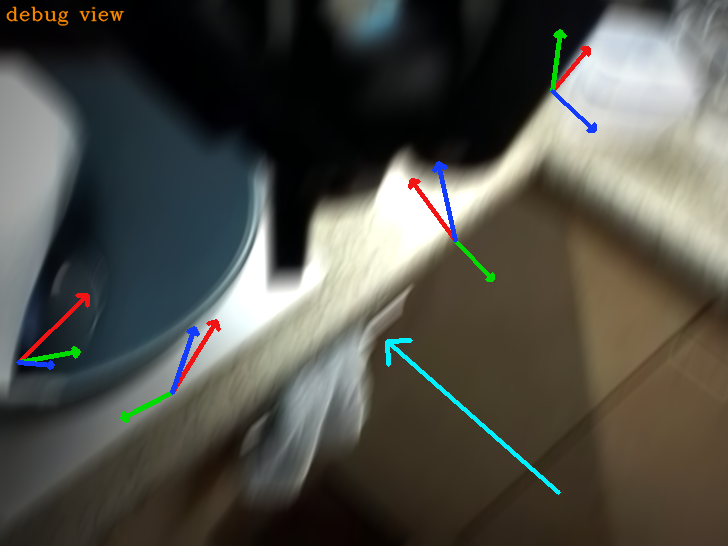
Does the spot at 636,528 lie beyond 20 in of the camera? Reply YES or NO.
YES.
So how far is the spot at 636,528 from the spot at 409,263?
20.4 in.
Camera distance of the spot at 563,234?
31.1 in.
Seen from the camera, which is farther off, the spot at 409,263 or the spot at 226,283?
The spot at 409,263.
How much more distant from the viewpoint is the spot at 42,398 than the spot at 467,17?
8.9 in.
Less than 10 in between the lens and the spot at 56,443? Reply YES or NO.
NO.
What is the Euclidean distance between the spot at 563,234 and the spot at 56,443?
20.7 in.
